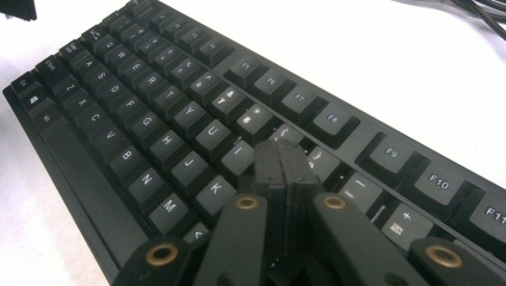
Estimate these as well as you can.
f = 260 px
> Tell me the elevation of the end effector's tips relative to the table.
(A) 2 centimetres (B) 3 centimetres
(A)
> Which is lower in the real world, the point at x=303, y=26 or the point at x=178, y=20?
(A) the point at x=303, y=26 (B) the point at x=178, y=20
(A)
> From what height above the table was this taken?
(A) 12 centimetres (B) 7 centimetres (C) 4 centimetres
(A)
